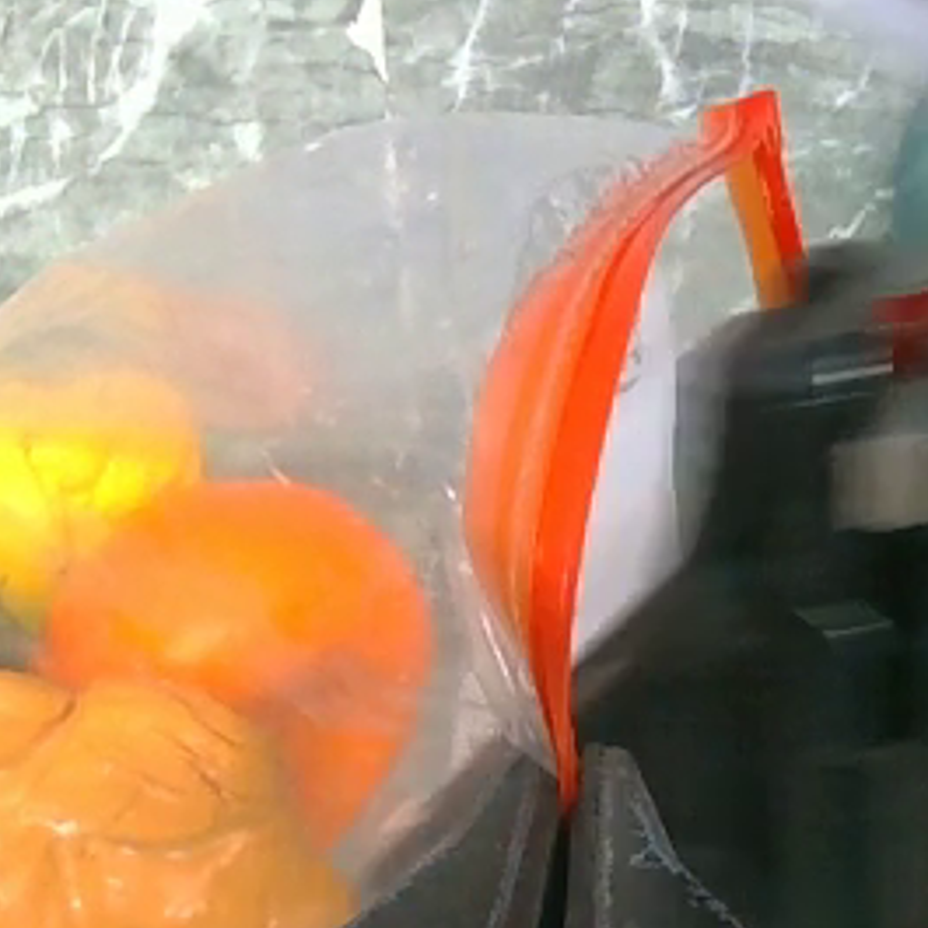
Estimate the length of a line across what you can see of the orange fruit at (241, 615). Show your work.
Actual span ≈ 6.8 cm
Edge pixels: (112, 536), (414, 720)
Span in pixels = sqrt((414 - 112)^2 + (720 - 536)^2) = 354 px
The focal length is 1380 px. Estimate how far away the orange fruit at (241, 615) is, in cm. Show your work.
Distance = focal length * actual span / span in pixels = 1380 * 6.8 / 354 = 26.5 cm
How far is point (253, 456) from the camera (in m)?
0.346
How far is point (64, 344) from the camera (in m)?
0.325
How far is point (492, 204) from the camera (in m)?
0.384
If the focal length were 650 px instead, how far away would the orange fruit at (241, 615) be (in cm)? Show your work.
Distance = focal length * actual span / span in pixels = 650 * 6.8 / 354 = 12.5 cm
